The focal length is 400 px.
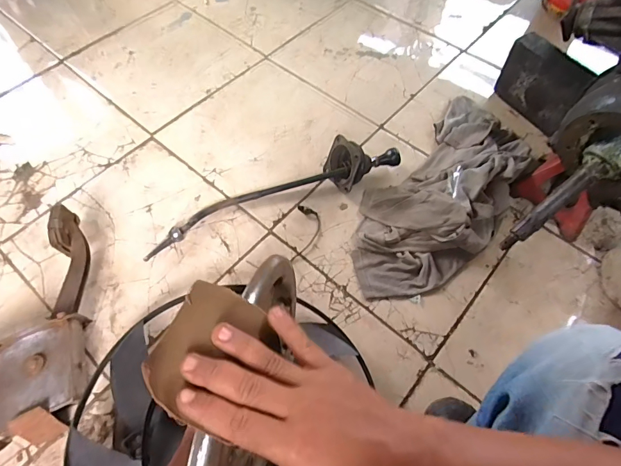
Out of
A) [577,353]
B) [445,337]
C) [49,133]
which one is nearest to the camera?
[577,353]

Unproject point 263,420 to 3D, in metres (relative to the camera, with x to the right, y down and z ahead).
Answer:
(-0.031, 0.122, 0.259)

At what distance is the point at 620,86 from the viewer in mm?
528

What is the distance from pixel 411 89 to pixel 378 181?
0.306 metres

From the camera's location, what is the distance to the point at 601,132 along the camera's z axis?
1.837 ft

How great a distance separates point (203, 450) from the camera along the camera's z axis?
265 mm

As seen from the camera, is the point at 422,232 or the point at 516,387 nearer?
the point at 516,387

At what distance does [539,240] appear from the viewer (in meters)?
0.860

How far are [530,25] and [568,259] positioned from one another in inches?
32.40

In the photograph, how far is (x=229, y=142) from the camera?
946mm

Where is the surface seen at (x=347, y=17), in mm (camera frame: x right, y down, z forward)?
(109, -635, 1158)

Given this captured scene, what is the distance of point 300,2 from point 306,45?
0.189 m

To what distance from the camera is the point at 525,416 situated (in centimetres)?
34.3

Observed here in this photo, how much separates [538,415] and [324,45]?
102.8cm

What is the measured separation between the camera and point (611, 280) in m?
0.765

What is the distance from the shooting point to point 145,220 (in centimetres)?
84.4

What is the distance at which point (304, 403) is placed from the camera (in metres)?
0.269

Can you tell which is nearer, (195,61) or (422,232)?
(422,232)

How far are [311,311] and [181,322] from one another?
0.455m

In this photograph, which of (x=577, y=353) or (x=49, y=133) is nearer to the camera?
(x=577, y=353)

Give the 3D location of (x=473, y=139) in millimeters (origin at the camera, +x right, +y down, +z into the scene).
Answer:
(381, -219, 926)

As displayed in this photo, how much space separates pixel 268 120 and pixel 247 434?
0.836 meters

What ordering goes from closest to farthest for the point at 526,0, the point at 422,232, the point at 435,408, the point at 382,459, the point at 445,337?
the point at 382,459, the point at 435,408, the point at 445,337, the point at 422,232, the point at 526,0
